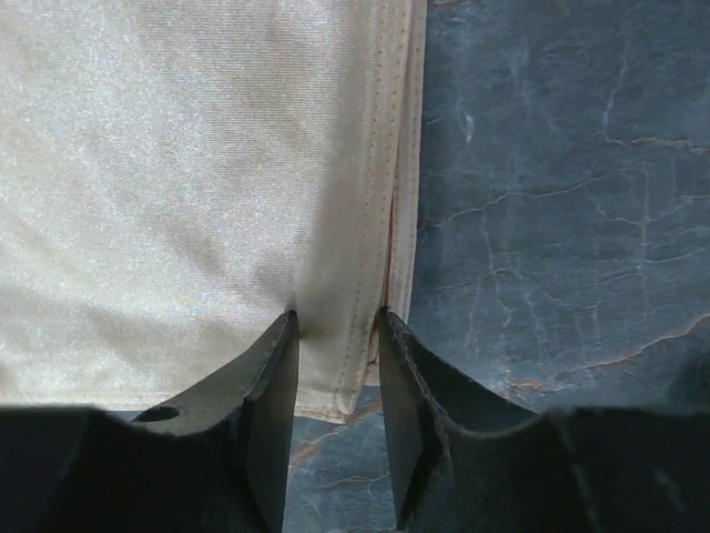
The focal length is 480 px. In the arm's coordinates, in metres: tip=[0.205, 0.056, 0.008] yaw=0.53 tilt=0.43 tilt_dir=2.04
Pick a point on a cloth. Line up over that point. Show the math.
Cloth: pixel (148, 154)
Going straight down, the gripper lands at: (338, 321)
Gap right in the image ~ -0.049 m
Gap up in the image ~ 0.052 m
Image right, in the arm's axes = (cos(yaw), sin(yaw)) = (cos(0.53), sin(0.53)) = (0.863, 0.506)
Image up, in the arm's axes = (-sin(yaw), cos(yaw)) = (-0.506, 0.863)
Move = gap right * image right + gap up * image up = -0.049 * (0.863, 0.506) + 0.052 * (-0.506, 0.863) = (-0.069, 0.020) m
New position = tip + move = (0.205, 0.056) + (-0.069, 0.020) = (0.136, 0.076) m
Distance to move = sqrt((-0.069)**2 + 0.020**2) = 0.072 m
Lined up before the move (within 0.02 m)? 0.072 >= 0.02, so no
